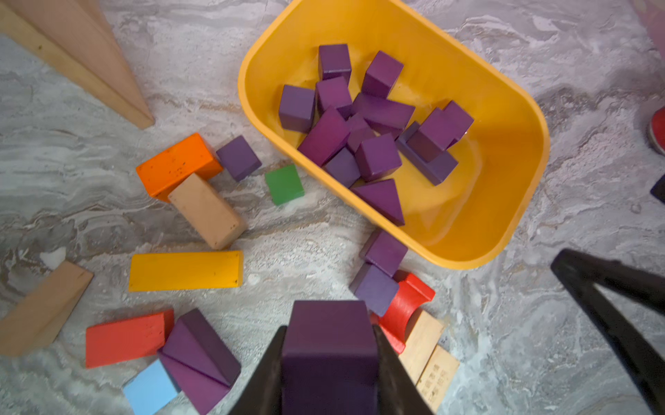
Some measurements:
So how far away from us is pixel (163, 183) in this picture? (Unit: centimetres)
19.9 cm
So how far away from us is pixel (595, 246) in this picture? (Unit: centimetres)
25.2 cm
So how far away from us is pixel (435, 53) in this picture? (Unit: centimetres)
21.5 cm
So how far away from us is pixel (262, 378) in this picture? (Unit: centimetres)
6.7 cm
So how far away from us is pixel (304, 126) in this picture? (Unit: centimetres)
22.8 cm
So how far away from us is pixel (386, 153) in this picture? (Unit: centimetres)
20.0 cm
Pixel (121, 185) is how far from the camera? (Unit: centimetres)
22.4 cm
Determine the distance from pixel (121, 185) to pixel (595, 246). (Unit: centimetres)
49.2 cm
